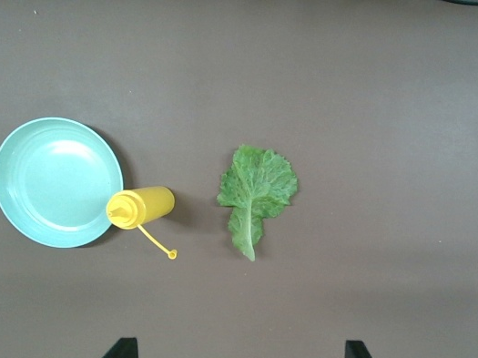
- From the camera's perspective, is 'to the right of the leaf located at (x=260, y=182)' a wrong description of where the yellow squeeze bottle located at (x=131, y=209) is?
- Yes
- In this frame rotated by 180 degrees, is the yellow squeeze bottle located at (x=131, y=209) to the left or right of the leaf located at (x=260, y=182)?
- Right
